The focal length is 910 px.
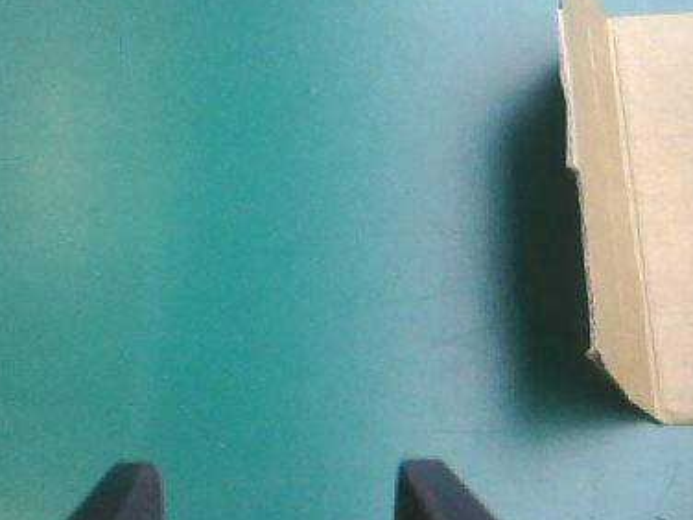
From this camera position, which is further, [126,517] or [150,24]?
[150,24]

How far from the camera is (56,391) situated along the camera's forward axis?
1.213ft

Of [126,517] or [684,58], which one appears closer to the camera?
[126,517]

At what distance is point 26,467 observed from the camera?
359mm

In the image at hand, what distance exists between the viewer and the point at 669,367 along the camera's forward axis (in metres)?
0.362

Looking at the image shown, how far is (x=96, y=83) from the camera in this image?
425 millimetres

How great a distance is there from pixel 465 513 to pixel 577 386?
0.275 meters

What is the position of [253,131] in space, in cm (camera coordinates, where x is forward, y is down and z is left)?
(41.2, -5.8, 4.2)

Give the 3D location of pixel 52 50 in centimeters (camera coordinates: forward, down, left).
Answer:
(43.3, -10.1, 14.1)

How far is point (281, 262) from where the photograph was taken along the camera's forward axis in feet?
1.272

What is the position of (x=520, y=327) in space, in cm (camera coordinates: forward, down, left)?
(37.3, 2.7, -7.0)

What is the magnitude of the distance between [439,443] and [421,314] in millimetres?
53

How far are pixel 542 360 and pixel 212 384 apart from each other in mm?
132

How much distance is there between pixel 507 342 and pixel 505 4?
0.530ft

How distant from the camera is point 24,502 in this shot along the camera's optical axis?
13.92 inches

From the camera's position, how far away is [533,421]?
35.9 cm

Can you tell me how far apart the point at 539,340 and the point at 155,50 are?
22.1 centimetres

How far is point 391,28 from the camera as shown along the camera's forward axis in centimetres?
42.9

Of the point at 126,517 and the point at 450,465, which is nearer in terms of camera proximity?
the point at 126,517

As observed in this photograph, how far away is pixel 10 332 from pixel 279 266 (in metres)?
0.119

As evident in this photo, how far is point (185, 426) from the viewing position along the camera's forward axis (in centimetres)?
36.3
